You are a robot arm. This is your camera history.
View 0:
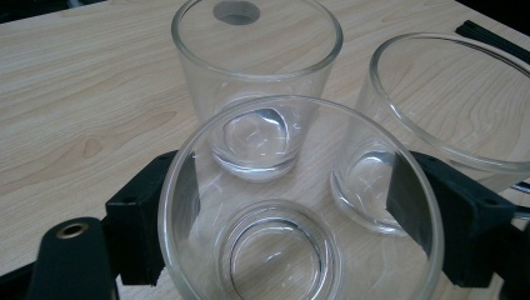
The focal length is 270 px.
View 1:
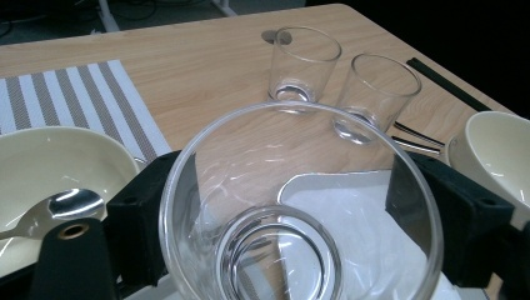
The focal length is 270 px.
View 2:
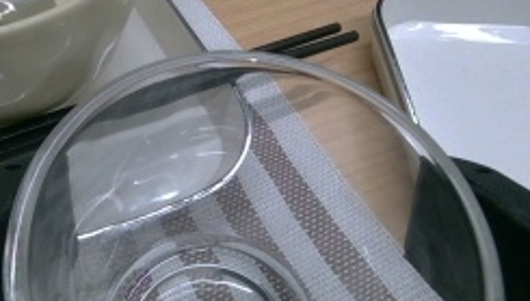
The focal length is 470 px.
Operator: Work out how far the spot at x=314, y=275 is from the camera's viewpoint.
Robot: About 6 inches.
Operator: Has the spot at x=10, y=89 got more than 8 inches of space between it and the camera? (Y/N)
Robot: N.
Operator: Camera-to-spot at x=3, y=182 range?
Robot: About 3 inches.
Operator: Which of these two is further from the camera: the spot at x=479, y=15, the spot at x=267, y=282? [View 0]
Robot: The spot at x=479, y=15.
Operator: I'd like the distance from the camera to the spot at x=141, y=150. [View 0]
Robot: About 7 inches.
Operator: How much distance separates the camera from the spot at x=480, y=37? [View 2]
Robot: About 10 inches.
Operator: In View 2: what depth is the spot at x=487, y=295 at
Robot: About 3 inches.
